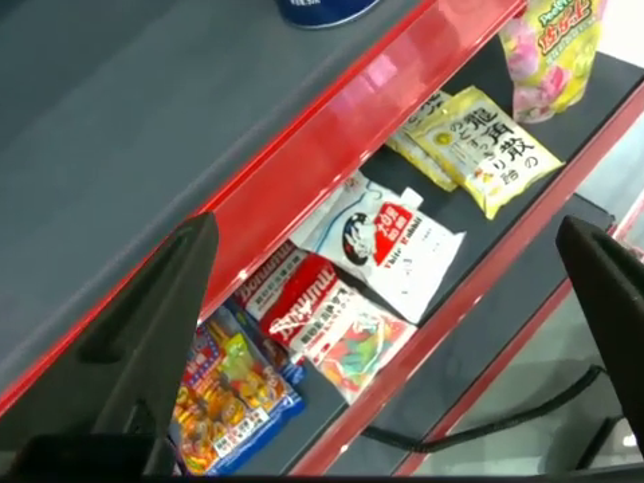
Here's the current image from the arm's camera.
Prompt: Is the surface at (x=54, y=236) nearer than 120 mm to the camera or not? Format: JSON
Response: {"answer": false}

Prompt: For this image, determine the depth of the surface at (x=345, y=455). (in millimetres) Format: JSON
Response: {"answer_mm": 888}

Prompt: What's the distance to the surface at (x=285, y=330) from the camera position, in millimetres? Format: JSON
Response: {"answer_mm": 572}

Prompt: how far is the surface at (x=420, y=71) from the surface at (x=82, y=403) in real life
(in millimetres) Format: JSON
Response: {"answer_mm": 208}

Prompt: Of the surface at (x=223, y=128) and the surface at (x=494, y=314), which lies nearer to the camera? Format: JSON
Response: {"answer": "surface at (x=223, y=128)"}

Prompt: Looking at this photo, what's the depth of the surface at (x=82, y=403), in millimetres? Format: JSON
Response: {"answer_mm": 74}

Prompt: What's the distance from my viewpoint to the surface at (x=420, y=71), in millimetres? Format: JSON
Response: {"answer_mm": 223}

